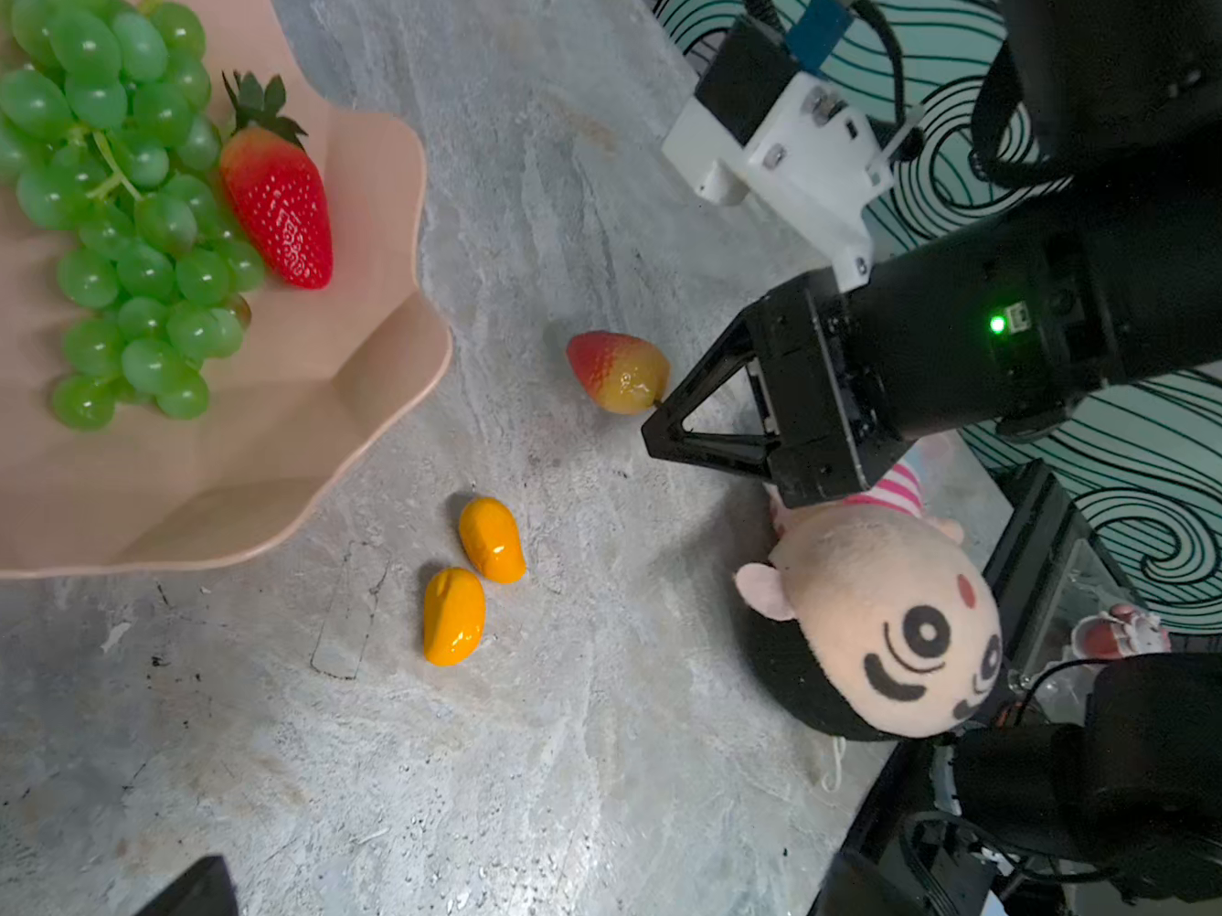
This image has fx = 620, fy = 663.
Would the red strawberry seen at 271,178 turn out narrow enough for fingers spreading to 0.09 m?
yes
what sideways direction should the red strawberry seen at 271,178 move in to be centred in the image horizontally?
right
